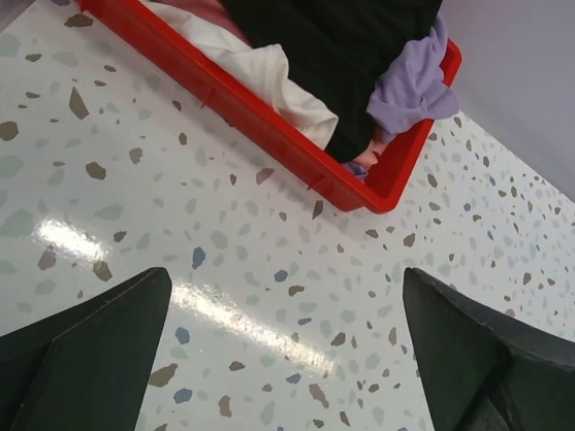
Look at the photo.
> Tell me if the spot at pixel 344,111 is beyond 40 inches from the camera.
Nope.
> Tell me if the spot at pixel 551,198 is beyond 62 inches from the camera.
Nope.
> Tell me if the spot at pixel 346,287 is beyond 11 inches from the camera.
Yep.
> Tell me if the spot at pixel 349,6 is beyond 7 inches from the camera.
Yep.
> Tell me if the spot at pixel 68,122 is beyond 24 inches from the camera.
Nope.
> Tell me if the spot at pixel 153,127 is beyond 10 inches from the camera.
Yep.
